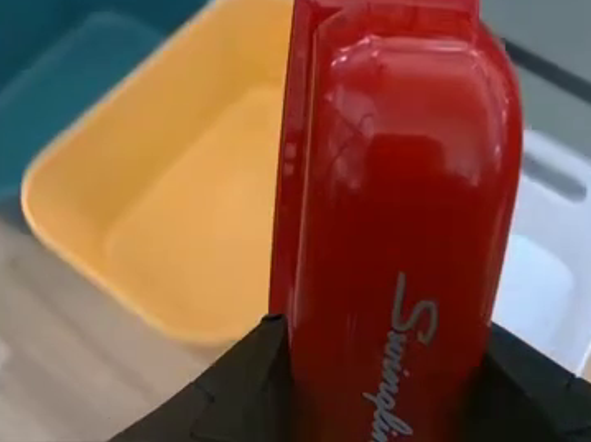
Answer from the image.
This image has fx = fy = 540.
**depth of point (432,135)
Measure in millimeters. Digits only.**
72

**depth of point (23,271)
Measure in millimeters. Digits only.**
341

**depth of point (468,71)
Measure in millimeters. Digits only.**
73

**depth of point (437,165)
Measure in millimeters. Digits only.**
72

